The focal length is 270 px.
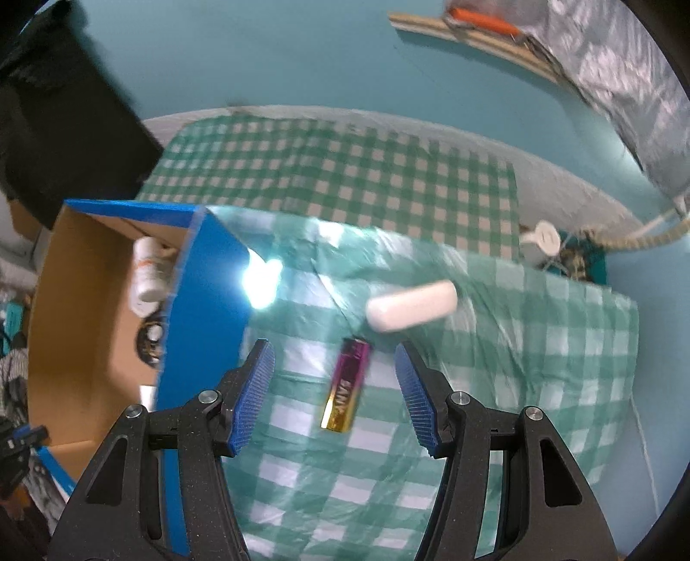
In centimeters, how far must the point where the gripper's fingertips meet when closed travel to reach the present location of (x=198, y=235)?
9.7

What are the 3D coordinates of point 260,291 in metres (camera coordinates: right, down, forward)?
(-0.067, 0.011, 0.235)

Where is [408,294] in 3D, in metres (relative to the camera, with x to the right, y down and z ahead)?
(0.055, 0.011, 0.190)

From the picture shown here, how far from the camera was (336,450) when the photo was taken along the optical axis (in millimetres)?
194

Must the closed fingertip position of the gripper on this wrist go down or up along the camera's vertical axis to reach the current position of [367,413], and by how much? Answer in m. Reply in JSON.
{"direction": "down", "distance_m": 0.075}

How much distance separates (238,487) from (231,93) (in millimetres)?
934

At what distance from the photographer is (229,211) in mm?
260

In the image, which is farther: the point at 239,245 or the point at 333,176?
the point at 333,176

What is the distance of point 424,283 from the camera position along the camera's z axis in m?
0.223

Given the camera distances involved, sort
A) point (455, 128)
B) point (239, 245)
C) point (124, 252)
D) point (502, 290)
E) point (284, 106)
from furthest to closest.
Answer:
point (284, 106) → point (455, 128) → point (124, 252) → point (502, 290) → point (239, 245)

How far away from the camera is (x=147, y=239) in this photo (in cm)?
20.7

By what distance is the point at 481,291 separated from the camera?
0.217 meters

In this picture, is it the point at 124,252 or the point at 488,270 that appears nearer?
the point at 488,270

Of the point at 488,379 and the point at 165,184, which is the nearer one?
the point at 488,379

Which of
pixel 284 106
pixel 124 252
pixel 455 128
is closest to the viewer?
pixel 124 252

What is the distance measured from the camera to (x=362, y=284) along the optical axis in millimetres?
229

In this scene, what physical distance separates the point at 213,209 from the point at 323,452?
266 mm

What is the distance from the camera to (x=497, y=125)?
0.515 meters

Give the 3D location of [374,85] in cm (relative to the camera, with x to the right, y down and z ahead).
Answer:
(10.4, -49.0, 53.8)

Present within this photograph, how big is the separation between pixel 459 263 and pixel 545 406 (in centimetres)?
17.7

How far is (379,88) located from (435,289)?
0.606 m

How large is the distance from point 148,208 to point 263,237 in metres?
0.121

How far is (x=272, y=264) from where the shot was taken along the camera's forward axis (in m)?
0.241

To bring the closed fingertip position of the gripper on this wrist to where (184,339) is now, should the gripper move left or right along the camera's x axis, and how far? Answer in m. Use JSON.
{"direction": "left", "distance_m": 0.088}

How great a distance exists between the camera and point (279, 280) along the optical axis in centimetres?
23.7

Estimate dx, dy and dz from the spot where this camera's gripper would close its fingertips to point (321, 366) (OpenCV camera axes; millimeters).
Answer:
(-12, 37, 85)

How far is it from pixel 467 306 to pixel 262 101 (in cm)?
80.5
